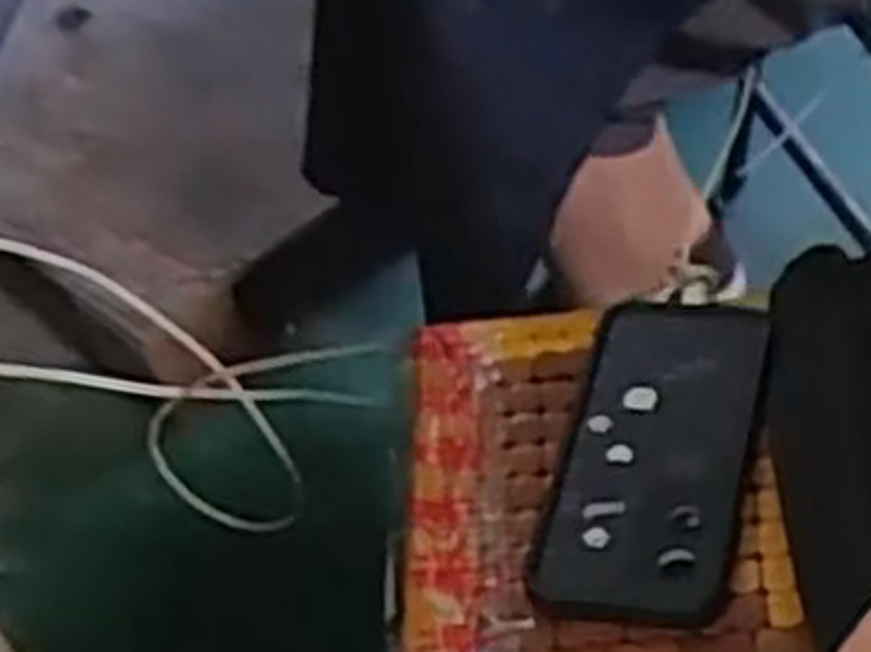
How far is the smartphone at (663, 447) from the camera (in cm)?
69.1
